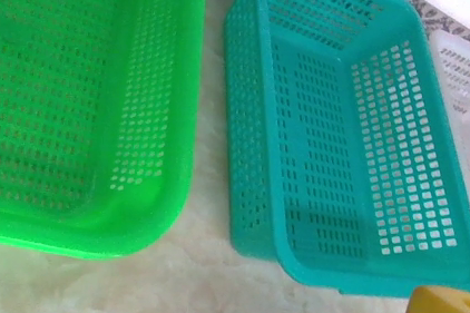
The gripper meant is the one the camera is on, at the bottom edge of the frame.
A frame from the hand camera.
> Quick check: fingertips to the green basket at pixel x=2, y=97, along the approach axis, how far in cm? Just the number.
26.1
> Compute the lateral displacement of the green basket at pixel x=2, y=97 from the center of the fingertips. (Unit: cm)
left by 14.7
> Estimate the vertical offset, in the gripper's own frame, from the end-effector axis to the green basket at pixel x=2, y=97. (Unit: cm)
down by 4.6
